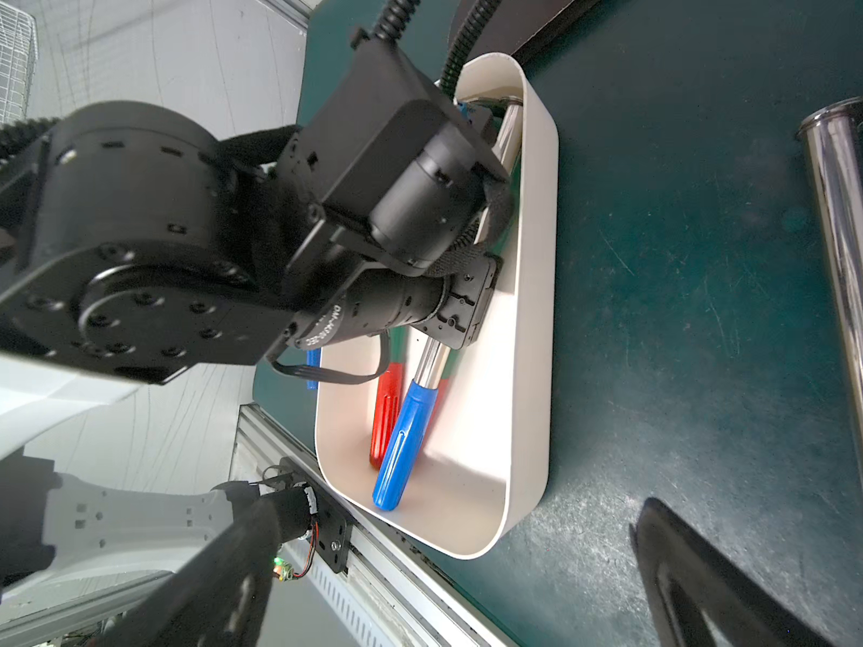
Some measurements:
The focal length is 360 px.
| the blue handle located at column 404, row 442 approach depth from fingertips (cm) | 19.1 |
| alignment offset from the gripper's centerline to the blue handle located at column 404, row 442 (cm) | 4.5 to the left / 16.2 down |
